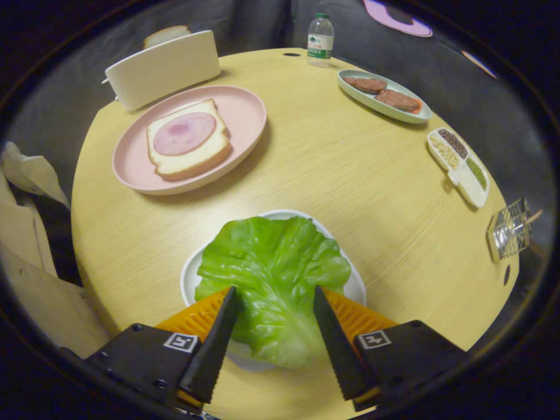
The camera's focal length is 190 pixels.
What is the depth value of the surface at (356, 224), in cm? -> 17.6 cm.
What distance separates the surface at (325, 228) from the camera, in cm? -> About 17.1 cm from the camera.
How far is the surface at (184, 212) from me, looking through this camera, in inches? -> Roughly 6.8 in.
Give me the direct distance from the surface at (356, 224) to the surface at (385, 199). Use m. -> They're about 0.054 m apart.
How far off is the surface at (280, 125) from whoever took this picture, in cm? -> About 23.0 cm from the camera.
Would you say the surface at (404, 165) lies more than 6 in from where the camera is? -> yes
